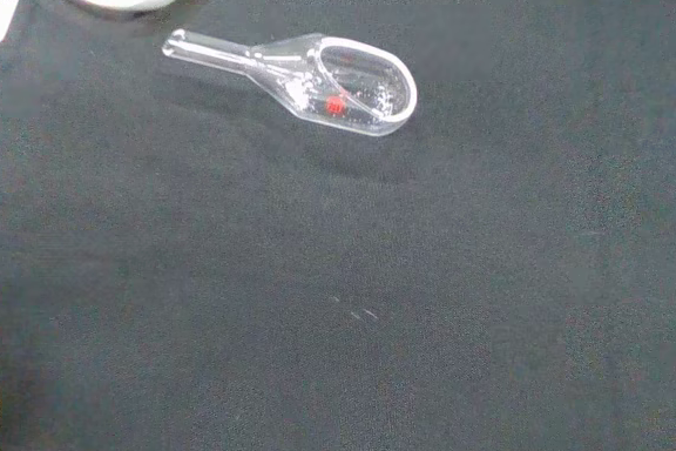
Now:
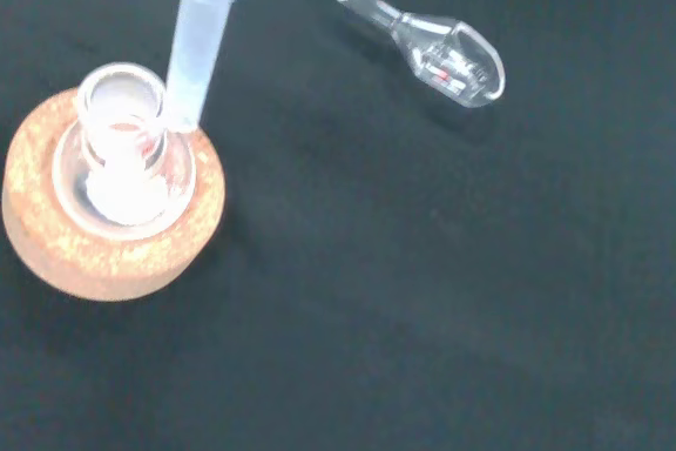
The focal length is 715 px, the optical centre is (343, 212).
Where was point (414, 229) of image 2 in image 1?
[309, 328]
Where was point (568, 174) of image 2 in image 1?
[545, 186]
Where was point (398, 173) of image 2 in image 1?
[279, 255]
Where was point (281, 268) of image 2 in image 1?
[107, 438]
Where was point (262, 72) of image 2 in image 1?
[73, 175]
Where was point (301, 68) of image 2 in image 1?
[129, 154]
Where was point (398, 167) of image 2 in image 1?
[279, 247]
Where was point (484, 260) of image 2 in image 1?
[420, 345]
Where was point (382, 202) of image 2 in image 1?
[256, 303]
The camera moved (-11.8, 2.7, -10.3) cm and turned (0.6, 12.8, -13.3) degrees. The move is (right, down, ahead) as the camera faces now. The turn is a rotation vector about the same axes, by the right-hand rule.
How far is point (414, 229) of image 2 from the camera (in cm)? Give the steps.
Same point in image 1: (309, 328)
Lens distortion: small
Corrected for the turn = (309, 328) rotated by (-0.6, -12.8, 13.3) degrees = (117, 310)
Disparity in x = 117 - 414 = -297 px
Pixels from centre = 117 - 343 = -226 px
Depth = (focal length * move right - pixels from centre * move ahead) / disparity = (715 * (-11.8) - (-226) * (-10.3)) / (-297) = (-8437 - 2327.8) / (-297) = -10764.8 / (-297) = 36.2 cm
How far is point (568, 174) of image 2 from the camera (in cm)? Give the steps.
Same point in image 1: (545, 186)
Lens distortion: small
Corrected for the turn = (545, 186) rotated by (-0.6, -12.8, 13.3) degrees = (381, 222)
Disparity in x = 381 - 568 = -187 px
Pixels from centre = 381 - 343 = 38 px
Depth = (focal length * move right - pixels from centre * move ahead) / disparity = (715 * (-11.8) - 38 * (-10.3)) / (-187) = (-8437 - (-391.4)) / (-187) = -8045.6 / (-187) = 43.0 cm
